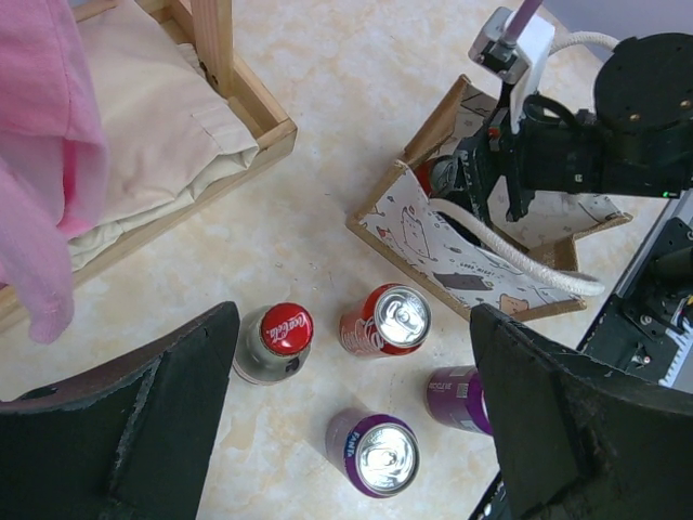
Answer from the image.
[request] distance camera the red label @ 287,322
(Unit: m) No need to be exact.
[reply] The depth is 0.21 metres.
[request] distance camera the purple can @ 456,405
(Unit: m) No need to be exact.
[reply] The depth is 0.40 metres.
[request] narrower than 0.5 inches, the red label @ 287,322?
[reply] no
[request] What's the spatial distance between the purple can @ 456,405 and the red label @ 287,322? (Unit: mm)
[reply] They're about 252 millimetres apart.
